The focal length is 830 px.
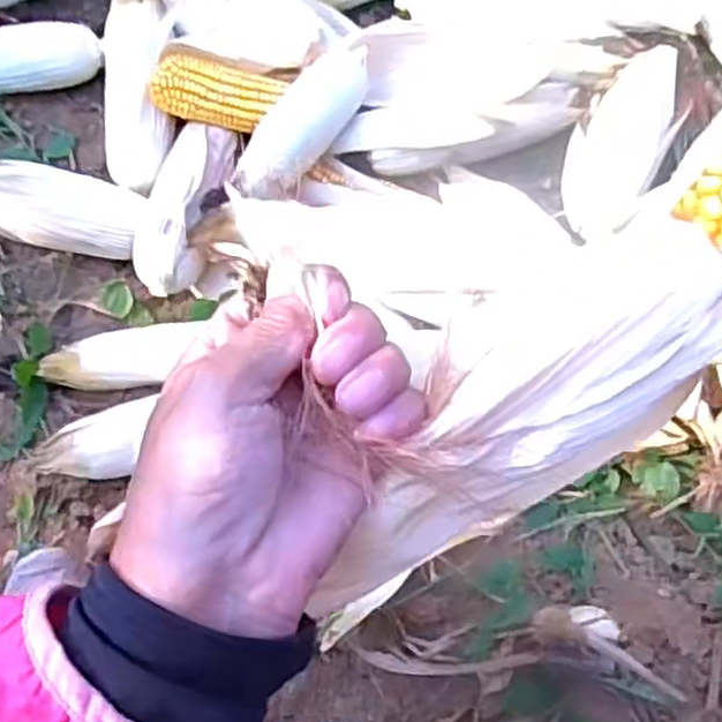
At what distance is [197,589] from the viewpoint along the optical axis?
224 mm

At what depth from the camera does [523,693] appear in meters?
0.64

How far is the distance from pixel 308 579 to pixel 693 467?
537 mm

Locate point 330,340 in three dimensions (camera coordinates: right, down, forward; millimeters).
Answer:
(-10, -6, 256)

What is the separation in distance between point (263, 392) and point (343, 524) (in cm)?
5.0

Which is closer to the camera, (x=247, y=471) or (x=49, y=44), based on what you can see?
(x=247, y=471)

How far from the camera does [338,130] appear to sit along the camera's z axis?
774mm

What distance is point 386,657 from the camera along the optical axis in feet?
2.02

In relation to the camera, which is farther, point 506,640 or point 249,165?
point 249,165

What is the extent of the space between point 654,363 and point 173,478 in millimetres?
157

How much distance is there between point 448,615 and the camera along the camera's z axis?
65.6 cm

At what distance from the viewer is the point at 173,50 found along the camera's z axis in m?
0.78

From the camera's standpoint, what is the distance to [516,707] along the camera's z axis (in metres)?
0.64

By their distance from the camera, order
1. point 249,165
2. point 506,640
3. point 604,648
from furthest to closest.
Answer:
point 249,165
point 506,640
point 604,648

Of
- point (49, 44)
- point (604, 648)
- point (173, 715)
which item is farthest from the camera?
point (49, 44)

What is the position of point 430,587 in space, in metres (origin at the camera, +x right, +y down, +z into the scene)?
(0.056, 0.183, 0.657)

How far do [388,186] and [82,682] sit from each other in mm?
629

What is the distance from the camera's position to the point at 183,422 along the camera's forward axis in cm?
23.2

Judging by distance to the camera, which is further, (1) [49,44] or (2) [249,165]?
(1) [49,44]

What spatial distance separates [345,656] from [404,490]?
16.83 inches

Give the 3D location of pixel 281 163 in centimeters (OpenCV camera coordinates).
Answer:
(-6.9, -16.9, 73.8)

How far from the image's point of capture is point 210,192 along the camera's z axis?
2.462ft

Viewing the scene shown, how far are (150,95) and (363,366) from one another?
2.036 feet
